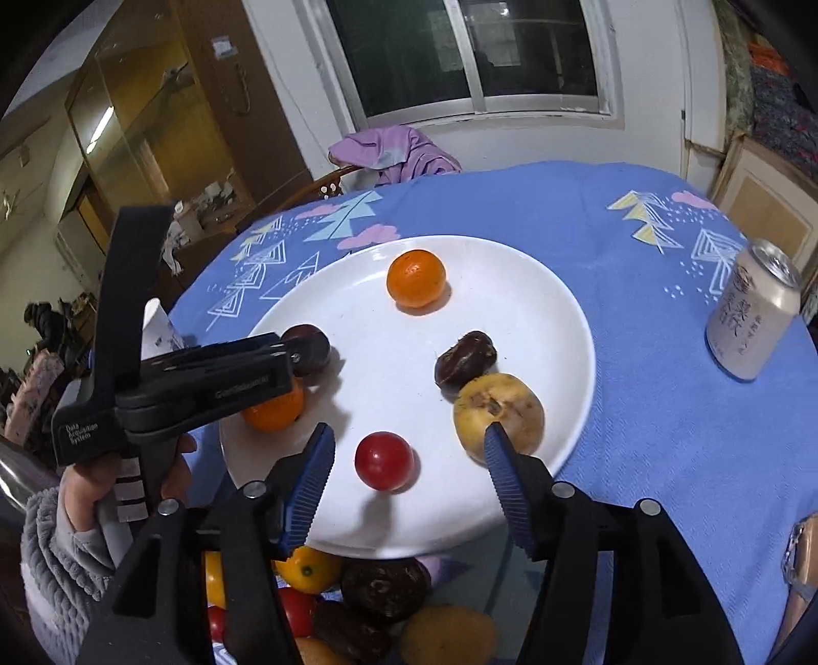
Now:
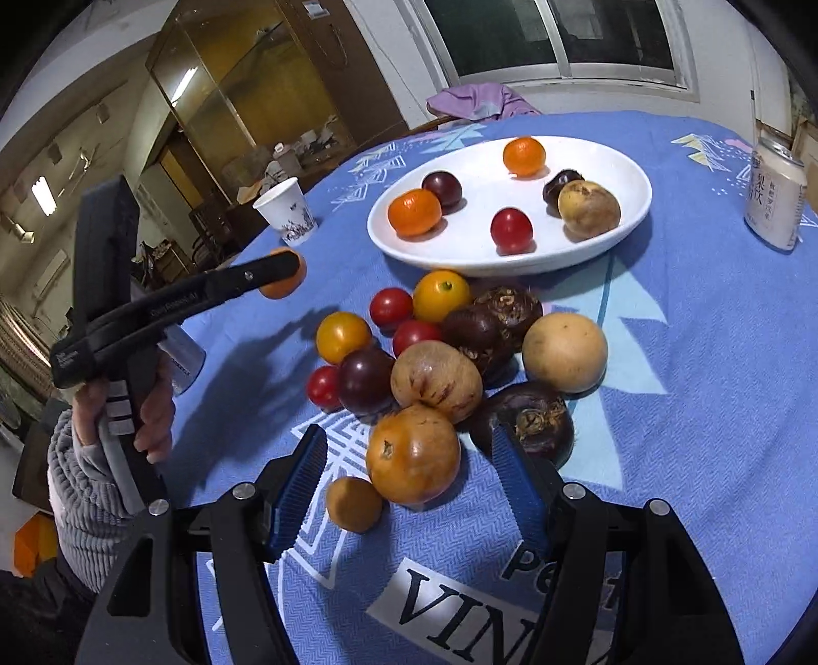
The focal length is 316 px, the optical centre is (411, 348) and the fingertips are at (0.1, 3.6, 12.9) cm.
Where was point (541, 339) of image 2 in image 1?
[416, 652]
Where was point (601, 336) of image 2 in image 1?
[488, 639]
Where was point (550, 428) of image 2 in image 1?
out of view
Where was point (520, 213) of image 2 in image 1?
[395, 442]
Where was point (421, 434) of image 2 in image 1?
out of view
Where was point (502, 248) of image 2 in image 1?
[373, 487]
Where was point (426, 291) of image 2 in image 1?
[287, 571]
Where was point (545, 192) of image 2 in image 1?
[439, 377]
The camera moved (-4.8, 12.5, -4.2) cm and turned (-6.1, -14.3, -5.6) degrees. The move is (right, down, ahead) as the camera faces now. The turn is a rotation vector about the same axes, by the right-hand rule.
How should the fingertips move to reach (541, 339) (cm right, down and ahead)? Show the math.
Same point in image 1: (416, 652)
Lens distortion: too large to triangulate
Depth by eye ≈ 13.9 cm
Right of the camera ≈ 6.1 cm
Down from the camera ≈ -0.4 cm
Offset = (right, down, depth) - fingertips = (6.1, -0.4, 13.9) - (0.1, 3.6, 12.9) = (6.0, -4.0, 1.0) cm
Between the fingers? no
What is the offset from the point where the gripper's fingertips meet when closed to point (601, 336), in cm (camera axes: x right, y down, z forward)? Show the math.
Same point in image 1: (488, 639)
Lens distortion: too large to triangulate
Depth by eye ≈ 13.1 cm
Right of the camera ≈ 9.1 cm
Down from the camera ≈ -0.6 cm
Offset = (right, down, depth) - fingertips = (9.1, -0.6, 13.1) - (0.1, 3.6, 12.9) = (9.0, -4.2, 0.2) cm
Between the fingers? no
